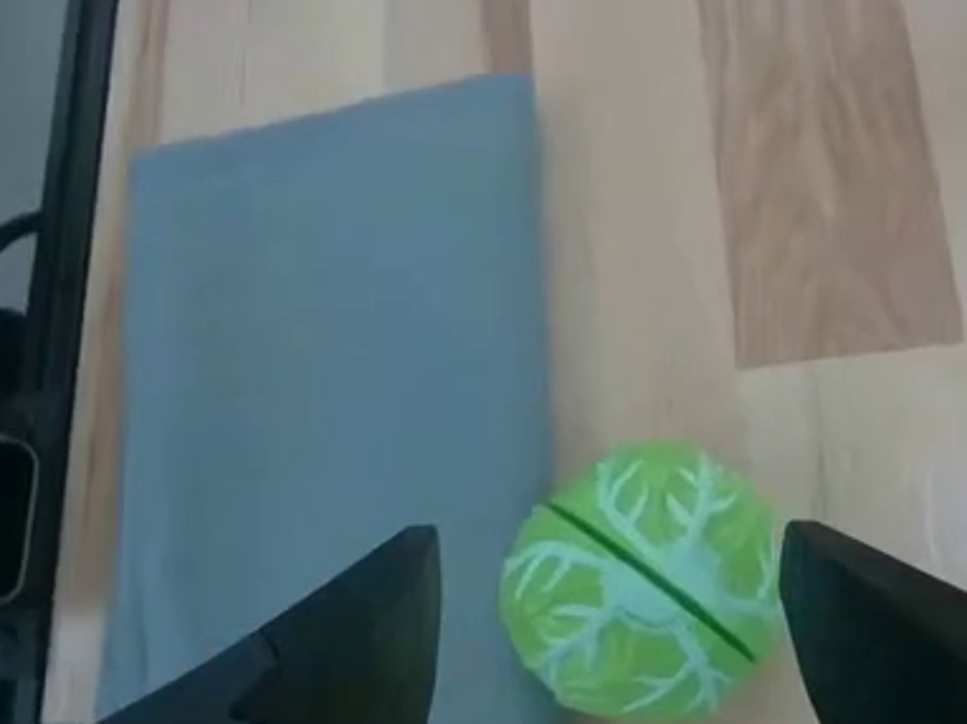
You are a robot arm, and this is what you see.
Question: Which side of the image centre has room free of the light green cabbage-like ball, left or right?
[a] left
[b] right
Answer: a

Question: If the light green cabbage-like ball were pushed to the left in the image, would it end up nearer the photo's centre?
[a] yes
[b] no
Answer: a

